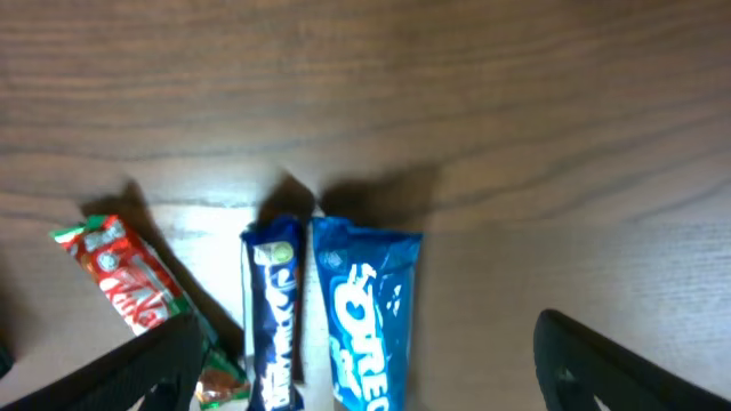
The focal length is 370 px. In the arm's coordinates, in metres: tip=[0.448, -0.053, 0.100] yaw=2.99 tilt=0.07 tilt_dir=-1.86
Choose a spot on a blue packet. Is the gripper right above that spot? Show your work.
Blue packet: at (272, 241)
Going straight down, the gripper lands at: (361, 196)
Gap right in the image: about -0.045 m
Gap up in the image: about -0.018 m
Image right, in the arm's axes = (cos(yaw), sin(yaw)) = (cos(2.99), sin(2.99)) = (-0.989, 0.151)
Image up, in the arm's axes = (-sin(yaw), cos(yaw)) = (-0.151, -0.989)
Move = gap right * image right + gap up * image up = -0.045 * (-0.989, 0.151) + (-0.018) * (-0.151, -0.989) = (0.047, 0.011) m
Target = tip + move = (0.448, -0.053) + (0.047, 0.011) = (0.495, -0.042) m
Length of the move = sqrt(0.047^2 + 0.011^2) = 0.048 m
Lined up (within 0.02 m)? 0.048 >= 0.02, so no
